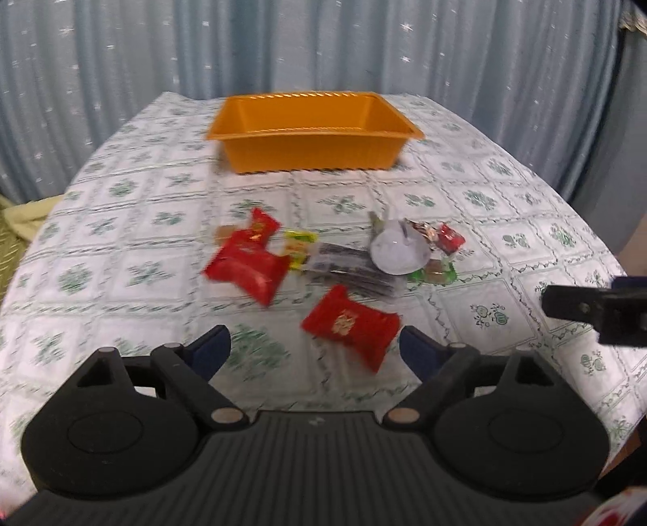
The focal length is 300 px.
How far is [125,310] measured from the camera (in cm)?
22.6

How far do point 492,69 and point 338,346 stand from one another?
1.043 m

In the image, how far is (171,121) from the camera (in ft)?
1.822

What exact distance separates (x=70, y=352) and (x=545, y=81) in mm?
1518

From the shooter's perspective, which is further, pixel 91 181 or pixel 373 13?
pixel 373 13

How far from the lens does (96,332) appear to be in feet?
0.677

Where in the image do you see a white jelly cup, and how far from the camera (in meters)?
[398, 253], 0.249 meters

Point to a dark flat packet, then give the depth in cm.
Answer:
(348, 271), 24.2 cm

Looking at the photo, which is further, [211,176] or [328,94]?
[328,94]

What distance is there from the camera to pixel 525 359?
7.5 centimetres

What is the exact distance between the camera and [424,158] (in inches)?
17.45

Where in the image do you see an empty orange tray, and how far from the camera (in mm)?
(313,140), 343 mm

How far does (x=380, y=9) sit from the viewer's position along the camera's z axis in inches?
24.42

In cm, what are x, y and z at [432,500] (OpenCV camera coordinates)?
(2.0, 4.1, 3.5)

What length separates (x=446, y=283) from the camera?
258 mm

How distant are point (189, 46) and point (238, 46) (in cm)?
13.7

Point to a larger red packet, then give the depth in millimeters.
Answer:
(247, 269), 236 millimeters

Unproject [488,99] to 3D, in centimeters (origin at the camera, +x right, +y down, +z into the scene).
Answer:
(59.7, -53.9, 81.6)

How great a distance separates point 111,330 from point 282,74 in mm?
736

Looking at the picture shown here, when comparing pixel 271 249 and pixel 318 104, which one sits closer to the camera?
pixel 271 249

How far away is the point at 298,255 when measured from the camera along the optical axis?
269mm
